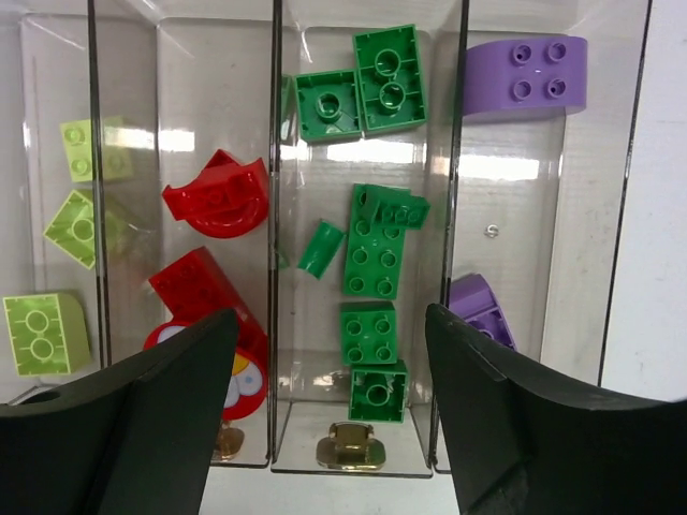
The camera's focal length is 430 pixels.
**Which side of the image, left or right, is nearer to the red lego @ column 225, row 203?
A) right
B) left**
B

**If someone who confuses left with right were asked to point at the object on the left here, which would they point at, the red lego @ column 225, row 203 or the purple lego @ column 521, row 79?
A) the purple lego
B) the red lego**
A

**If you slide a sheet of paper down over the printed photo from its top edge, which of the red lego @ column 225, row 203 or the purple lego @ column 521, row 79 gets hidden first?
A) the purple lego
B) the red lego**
A

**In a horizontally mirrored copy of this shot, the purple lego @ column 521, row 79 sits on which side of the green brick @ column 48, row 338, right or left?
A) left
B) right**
A

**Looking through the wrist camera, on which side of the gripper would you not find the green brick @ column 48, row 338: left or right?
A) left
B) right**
B

